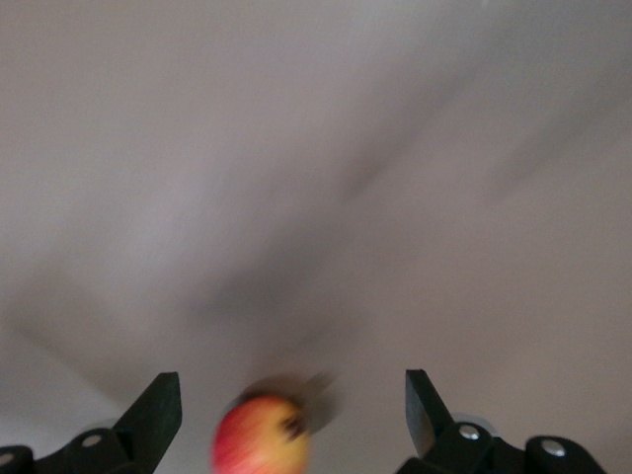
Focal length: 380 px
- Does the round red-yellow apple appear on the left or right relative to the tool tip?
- Left
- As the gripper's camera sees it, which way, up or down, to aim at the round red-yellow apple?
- Down
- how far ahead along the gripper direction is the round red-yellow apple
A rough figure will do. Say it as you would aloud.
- Five inches
